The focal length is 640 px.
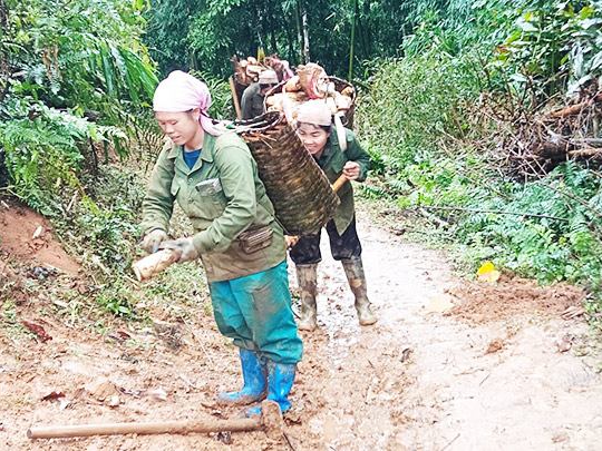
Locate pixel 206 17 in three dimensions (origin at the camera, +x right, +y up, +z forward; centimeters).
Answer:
(-222, 492, 1518)

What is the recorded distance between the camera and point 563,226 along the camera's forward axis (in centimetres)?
484

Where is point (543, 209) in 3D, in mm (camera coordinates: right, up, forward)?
(1998, 129, 5190)

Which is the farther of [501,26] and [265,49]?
[265,49]

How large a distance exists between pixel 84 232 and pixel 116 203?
83 centimetres

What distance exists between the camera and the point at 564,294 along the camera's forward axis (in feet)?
13.7

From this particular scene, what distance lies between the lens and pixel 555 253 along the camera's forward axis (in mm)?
4544

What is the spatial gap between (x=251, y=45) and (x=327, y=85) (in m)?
12.2

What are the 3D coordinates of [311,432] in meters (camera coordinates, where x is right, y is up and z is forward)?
(0.06, -1.10, 3.39)

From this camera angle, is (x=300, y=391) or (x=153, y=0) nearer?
(x=300, y=391)

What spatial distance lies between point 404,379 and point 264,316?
3.63 feet

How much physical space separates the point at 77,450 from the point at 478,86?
6.76m

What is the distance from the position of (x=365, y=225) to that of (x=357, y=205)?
3.47ft

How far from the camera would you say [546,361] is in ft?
11.1

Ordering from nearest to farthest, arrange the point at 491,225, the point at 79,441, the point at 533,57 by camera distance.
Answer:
the point at 79,441, the point at 491,225, the point at 533,57

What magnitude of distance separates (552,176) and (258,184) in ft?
11.2

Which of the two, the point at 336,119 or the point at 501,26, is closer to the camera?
the point at 336,119

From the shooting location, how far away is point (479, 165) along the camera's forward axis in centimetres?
676

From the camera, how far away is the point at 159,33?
693 inches

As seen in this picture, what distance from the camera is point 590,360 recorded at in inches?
130

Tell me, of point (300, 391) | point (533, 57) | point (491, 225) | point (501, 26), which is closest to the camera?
point (300, 391)

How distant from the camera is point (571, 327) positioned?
368cm

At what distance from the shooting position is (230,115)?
14.1 metres
